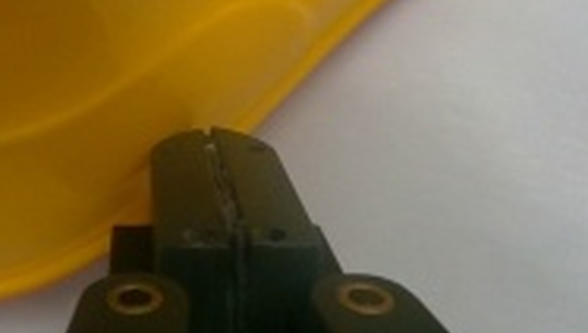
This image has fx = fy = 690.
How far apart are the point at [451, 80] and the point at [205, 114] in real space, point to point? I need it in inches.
2.3 inches
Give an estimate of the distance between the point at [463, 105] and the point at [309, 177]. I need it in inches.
1.4 inches
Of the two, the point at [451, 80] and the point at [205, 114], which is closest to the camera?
The point at [205, 114]
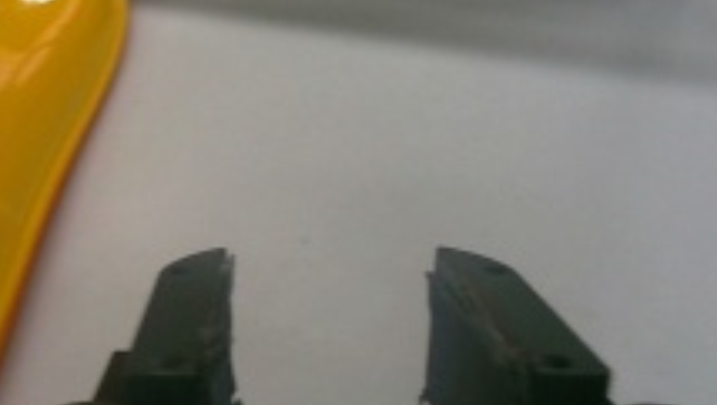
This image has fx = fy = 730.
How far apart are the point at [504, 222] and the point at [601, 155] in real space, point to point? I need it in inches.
1.2 inches
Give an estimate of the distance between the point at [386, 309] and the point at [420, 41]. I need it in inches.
3.5 inches
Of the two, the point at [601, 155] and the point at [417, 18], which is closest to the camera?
The point at [601, 155]
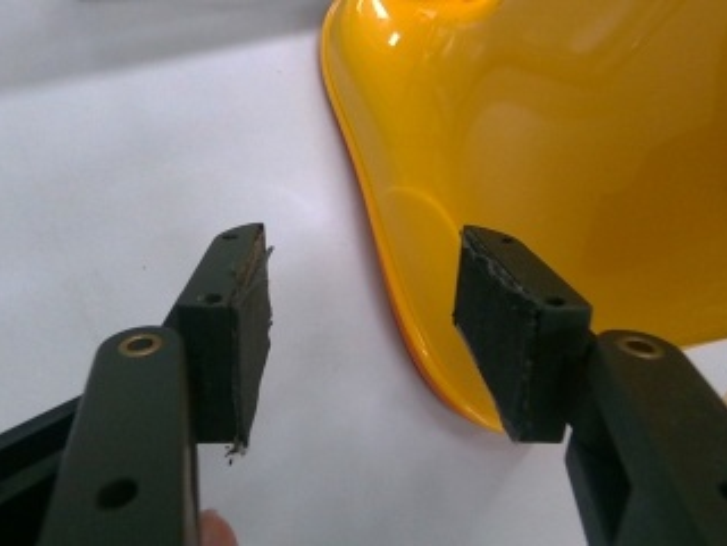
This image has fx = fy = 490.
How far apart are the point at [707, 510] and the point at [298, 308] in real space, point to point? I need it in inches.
4.9 inches
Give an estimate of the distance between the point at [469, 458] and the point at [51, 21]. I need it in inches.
8.5 inches
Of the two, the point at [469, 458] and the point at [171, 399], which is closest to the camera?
The point at [171, 399]
